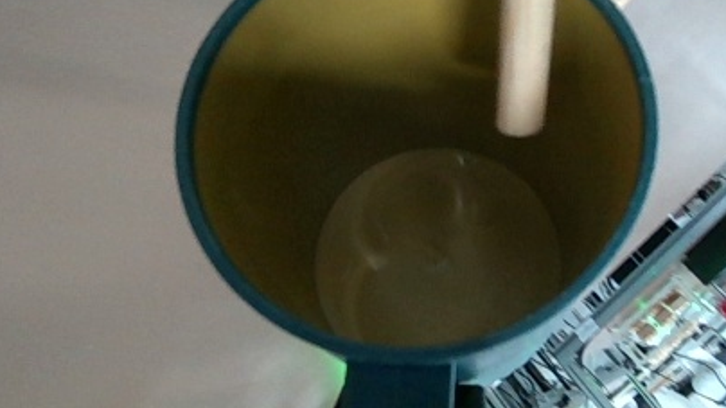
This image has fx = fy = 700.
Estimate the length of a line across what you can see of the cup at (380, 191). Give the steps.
Physical span ≈ 7.5 cm
Opposite edges: (190, 69), (564, 310)
Span in the image = sqrt((564 - 190)^2 + (310 - 69)^2) = 445 px
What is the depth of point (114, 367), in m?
0.64
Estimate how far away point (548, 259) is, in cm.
18.4
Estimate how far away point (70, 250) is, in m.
0.49
